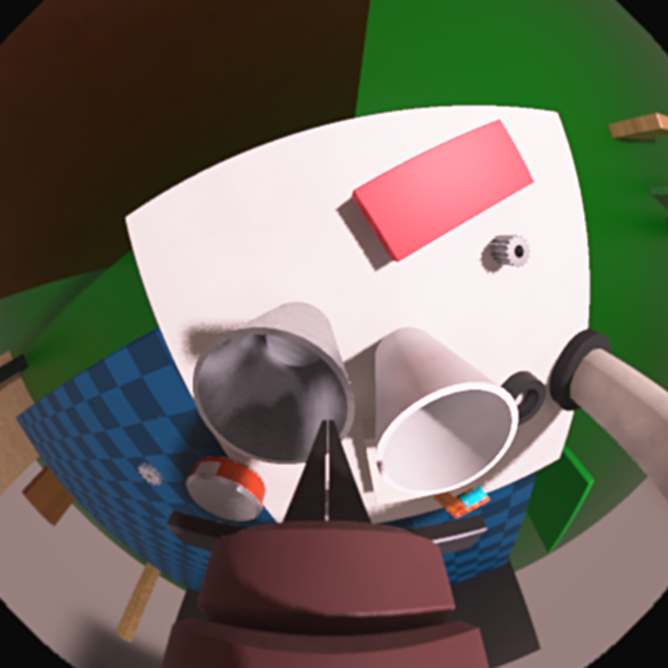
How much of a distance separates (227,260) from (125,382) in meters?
0.185

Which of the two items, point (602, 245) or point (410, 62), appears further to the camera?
point (602, 245)

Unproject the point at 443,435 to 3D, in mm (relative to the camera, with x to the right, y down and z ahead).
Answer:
(68, 63, 149)

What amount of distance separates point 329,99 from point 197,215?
0.496m

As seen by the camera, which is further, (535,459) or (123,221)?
(123,221)

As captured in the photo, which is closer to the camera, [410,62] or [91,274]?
[410,62]

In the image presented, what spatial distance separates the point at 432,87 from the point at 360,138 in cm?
87.3

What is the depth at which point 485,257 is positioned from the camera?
0.171 meters

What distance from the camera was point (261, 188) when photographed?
0.159m

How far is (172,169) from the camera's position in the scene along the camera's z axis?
44.2 centimetres

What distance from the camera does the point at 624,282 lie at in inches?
30.24

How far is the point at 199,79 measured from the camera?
0.710 feet

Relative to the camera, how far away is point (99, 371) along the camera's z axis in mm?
219

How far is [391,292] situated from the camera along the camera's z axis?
183 mm

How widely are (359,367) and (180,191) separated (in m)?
0.194

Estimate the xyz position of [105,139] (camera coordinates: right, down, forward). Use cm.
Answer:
(-34.8, -29.0, 21.8)

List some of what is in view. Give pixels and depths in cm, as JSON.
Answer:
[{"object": "cup", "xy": [274, 384], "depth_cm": 17.5}, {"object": "gear", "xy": [506, 250], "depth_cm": 14.7}, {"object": "card", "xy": [462, 498], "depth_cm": 26.7}, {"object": "can", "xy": [227, 488], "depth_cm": 21.5}, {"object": "box", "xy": [441, 188], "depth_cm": 13.4}]

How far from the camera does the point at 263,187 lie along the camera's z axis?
0.521 ft
